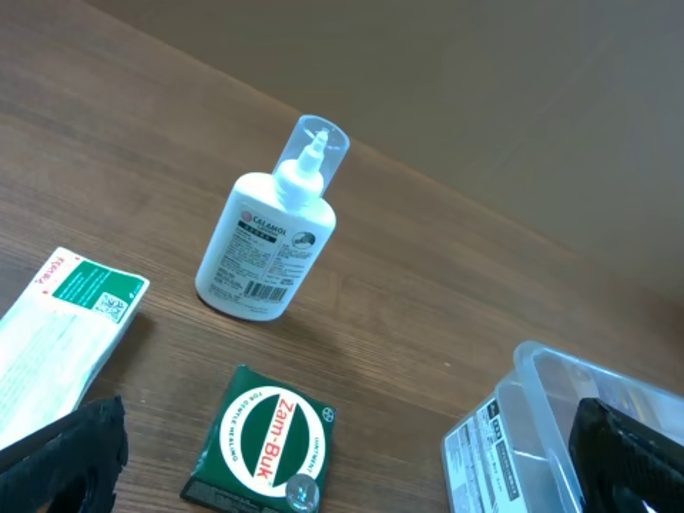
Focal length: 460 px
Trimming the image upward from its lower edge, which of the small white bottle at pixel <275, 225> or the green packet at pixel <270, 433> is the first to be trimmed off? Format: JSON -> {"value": "the green packet"}
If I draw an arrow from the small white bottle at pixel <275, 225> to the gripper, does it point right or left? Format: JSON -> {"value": "right"}
